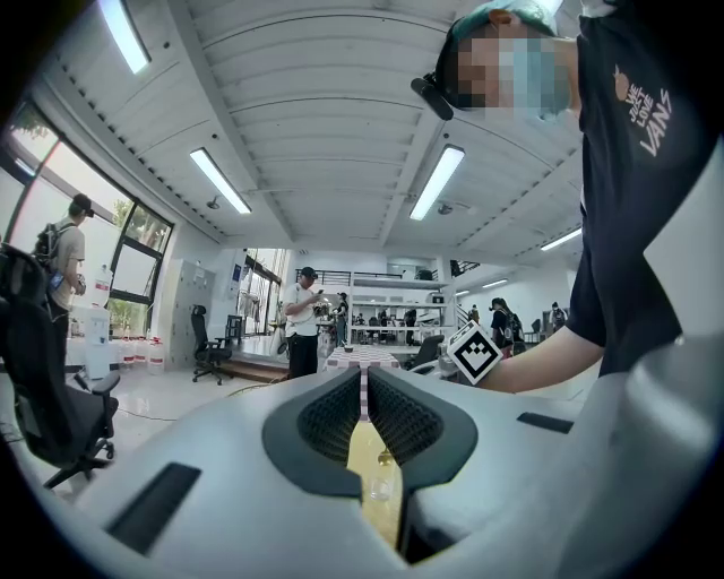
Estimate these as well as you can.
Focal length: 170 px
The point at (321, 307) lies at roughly 217.3 centimetres from the camera.
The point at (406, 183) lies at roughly 206.4 centimetres from the camera.
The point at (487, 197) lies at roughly 228.4 centimetres from the camera.
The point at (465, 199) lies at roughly 243.8 centimetres from the camera.
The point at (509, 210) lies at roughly 240.4 centimetres from the camera.
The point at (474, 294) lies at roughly 586.3 centimetres from the camera.
